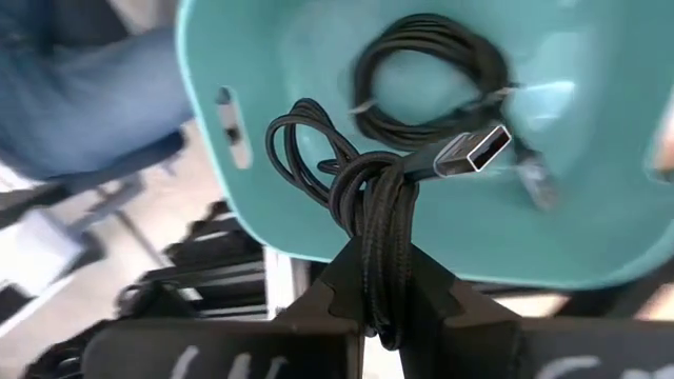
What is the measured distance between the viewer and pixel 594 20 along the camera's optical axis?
0.503 feet

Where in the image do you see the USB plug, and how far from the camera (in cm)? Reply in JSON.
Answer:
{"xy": [474, 153], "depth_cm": 7.9}

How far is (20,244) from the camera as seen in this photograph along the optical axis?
1.867 feet

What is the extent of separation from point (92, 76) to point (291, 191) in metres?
0.464

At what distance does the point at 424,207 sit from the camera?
0.640 feet

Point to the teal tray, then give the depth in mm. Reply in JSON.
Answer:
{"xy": [263, 201], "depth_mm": 193}

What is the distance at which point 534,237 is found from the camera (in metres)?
0.165

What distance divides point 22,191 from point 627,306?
865mm

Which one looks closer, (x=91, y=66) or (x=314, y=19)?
(x=314, y=19)

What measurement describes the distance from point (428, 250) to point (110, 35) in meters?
0.694

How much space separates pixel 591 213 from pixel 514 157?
0.154 ft

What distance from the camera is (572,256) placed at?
151 mm

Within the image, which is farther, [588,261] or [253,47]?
[253,47]

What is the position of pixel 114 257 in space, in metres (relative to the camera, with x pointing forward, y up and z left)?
(1.760, -0.346, 1.188)

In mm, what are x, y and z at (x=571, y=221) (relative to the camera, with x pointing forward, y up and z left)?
(162, -15, -110)

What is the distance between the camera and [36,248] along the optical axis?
57.0 centimetres

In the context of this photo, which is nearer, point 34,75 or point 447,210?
point 447,210

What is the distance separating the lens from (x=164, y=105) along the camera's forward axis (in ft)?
1.551

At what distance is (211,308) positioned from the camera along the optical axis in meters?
0.371
